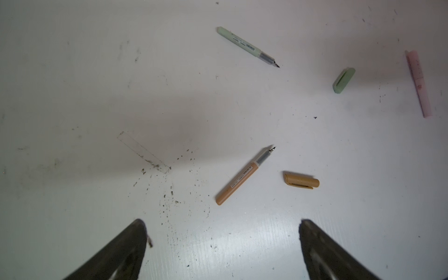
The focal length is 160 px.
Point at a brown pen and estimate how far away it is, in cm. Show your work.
Pixel: (248, 171)
Edge pixels: (216, 202), (270, 149)
Size in pixels = √((270 − 216)² + (202 − 149)²) = 76 px
Actual size ≈ 11.4 cm
Distance = focal length × actual size ÷ size in pixels = 160 × 11.4 ÷ 76 = 24.0 cm
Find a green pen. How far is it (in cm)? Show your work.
Pixel: (251, 49)
Edge pixels: (217, 29), (278, 64)
Size in pixels = √((278 − 217)² + (64 − 29)²) = 70 px
Actual size ≈ 12.1 cm
Distance = focal length × actual size ÷ size in pixels = 160 × 12.1 ÷ 70 = 27.7 cm
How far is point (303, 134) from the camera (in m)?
0.268
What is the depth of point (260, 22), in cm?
28.9
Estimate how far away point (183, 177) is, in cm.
22.7
